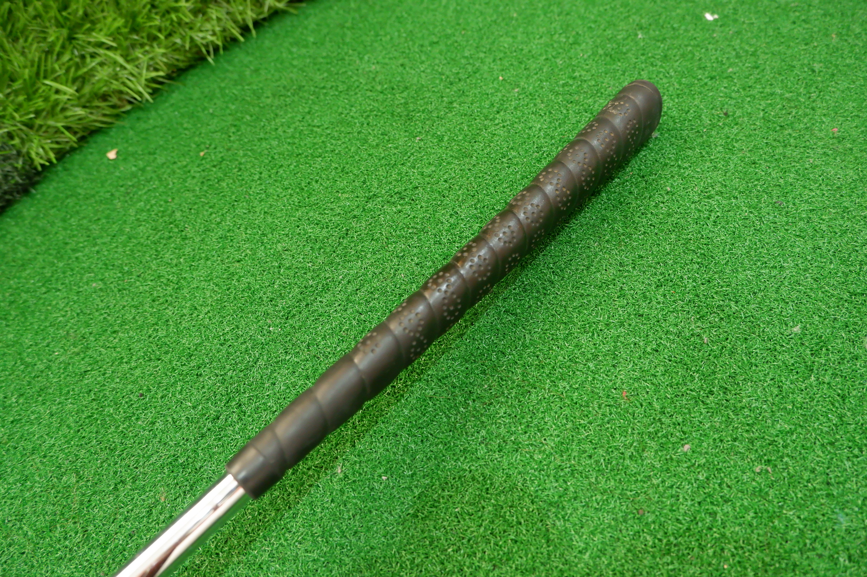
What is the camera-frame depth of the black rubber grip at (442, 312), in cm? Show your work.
Edge pixels: (242, 485), (658, 93)
Physical span across the view ≈ 26.3 cm
Span in pixels = sqrt((658 - 242)^2 + (485 - 93)^2) = 572 px
Focal length ≈ 550 px
Distance = focal length * physical span / span in pixels = 550 * 26.3 / 572 = 25.3 cm
